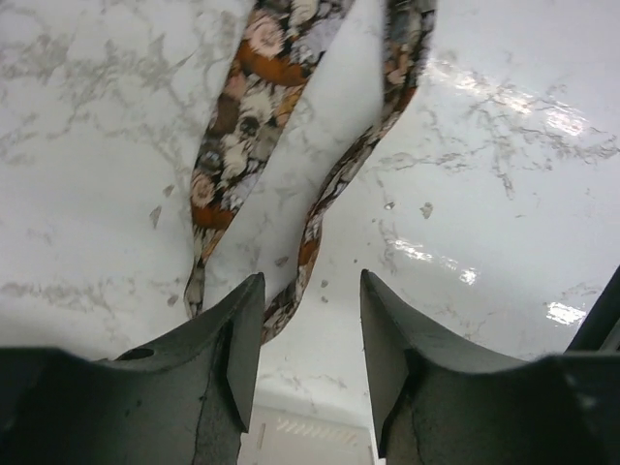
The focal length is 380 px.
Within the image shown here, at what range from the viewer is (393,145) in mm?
244

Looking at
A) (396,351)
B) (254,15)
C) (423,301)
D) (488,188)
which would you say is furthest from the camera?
(423,301)

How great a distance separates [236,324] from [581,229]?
0.835 ft

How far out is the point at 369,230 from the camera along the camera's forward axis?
0.258 metres

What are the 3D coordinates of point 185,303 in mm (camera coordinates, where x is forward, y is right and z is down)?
(274, -94, 50)

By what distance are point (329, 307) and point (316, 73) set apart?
0.157m

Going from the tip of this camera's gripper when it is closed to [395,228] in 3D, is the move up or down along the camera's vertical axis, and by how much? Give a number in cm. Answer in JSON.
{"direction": "up", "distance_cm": 2.3}

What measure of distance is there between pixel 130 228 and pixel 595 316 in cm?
33.3

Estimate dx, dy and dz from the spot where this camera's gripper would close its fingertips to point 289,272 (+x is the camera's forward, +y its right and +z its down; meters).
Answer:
(0.117, -0.017, 0.008)

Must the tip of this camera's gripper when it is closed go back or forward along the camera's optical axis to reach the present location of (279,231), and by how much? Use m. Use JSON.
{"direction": "forward", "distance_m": 0.111}

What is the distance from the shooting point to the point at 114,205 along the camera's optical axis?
25.9 centimetres

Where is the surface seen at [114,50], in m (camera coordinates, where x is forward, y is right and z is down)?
(0.235, -0.125, -0.115)

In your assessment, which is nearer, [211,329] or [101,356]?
[211,329]

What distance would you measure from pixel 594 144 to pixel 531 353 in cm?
15.0

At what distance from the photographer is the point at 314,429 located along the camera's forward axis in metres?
0.283

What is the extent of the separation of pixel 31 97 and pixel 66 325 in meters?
0.162

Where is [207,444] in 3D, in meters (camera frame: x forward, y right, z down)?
(0.074, -0.021, 0.041)

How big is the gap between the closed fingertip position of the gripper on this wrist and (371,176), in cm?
12.1

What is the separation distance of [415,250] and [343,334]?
0.263 feet

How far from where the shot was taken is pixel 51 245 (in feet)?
0.877

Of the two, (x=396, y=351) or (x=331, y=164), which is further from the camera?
(x=331, y=164)

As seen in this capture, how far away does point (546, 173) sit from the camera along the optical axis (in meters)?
0.245

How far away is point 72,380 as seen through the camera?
0.038m

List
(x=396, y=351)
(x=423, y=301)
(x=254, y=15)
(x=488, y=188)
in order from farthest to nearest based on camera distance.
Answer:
(x=423, y=301)
(x=488, y=188)
(x=254, y=15)
(x=396, y=351)

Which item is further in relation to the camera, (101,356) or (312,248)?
(101,356)

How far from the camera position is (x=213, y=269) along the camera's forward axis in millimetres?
268

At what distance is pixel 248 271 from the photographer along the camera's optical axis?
0.878 ft
